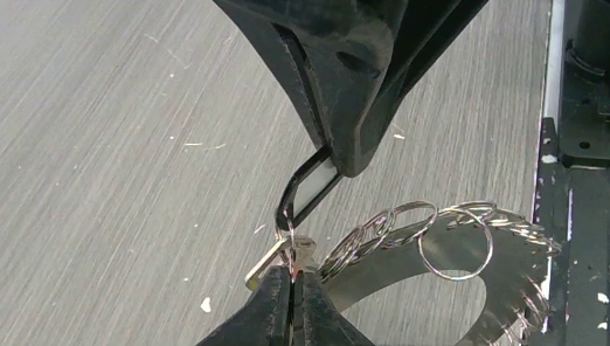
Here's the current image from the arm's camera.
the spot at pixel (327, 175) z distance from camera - 0.153m
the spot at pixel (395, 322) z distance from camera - 0.292m
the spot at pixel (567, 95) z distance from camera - 0.362m
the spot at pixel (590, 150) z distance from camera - 0.328m
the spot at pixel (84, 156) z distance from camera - 0.453m
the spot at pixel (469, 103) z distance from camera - 0.389m
